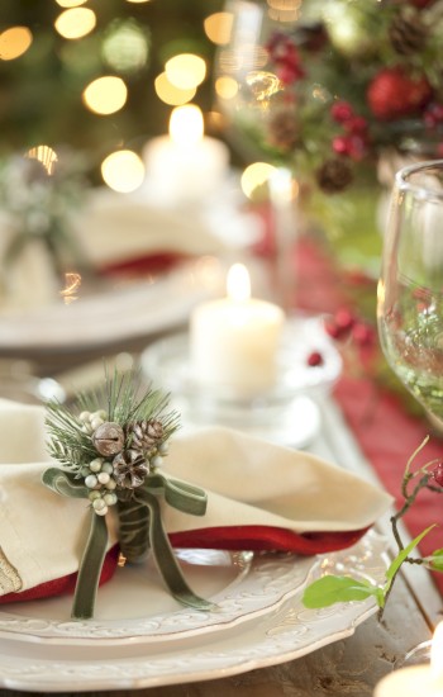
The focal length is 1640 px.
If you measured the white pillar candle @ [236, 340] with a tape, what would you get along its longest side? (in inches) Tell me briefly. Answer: I'd put the white pillar candle @ [236, 340] at 4.1 inches.
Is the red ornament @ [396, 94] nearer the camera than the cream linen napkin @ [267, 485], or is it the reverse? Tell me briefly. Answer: The cream linen napkin is closer to the camera.
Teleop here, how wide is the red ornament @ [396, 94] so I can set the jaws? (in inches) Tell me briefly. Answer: 1.9 inches, roughly.
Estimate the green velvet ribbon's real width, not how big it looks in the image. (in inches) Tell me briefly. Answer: That'd be about 3.6 inches.
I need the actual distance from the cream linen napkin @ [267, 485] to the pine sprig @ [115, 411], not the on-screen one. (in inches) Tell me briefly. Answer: Just about 4.3 inches.
